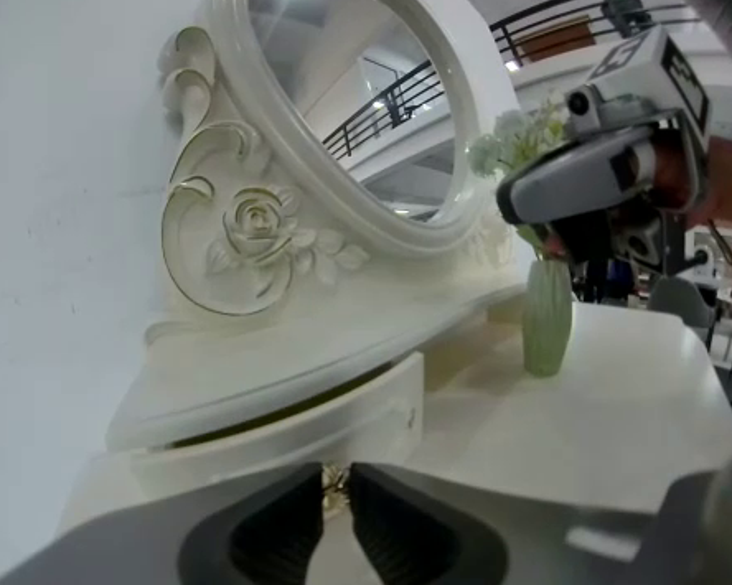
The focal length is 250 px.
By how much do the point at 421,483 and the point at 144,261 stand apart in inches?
10.86

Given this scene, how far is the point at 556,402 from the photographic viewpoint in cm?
20.6

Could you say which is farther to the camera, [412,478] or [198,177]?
[198,177]

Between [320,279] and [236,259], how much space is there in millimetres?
95

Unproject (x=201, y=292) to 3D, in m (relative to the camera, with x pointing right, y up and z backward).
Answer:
(-0.140, 0.004, -0.187)

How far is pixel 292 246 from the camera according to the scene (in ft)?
0.80

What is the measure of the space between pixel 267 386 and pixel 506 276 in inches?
23.86

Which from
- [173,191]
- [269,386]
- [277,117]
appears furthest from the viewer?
[277,117]

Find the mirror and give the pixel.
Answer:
(343, 84)

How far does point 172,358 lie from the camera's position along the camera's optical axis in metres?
0.17

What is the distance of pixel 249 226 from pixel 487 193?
511 millimetres

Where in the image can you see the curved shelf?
(292, 355)

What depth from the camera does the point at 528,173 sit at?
12.8 centimetres

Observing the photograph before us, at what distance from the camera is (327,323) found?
0.26 m

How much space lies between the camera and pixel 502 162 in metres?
0.25

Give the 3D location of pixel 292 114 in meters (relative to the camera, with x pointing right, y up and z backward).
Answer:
(-0.069, 0.188, -0.231)

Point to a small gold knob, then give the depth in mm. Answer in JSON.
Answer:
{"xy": [330, 483], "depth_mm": 89}

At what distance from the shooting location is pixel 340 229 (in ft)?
0.94

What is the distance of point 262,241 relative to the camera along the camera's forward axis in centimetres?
20.9

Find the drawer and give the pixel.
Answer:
[292,412]

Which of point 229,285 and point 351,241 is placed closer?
point 229,285
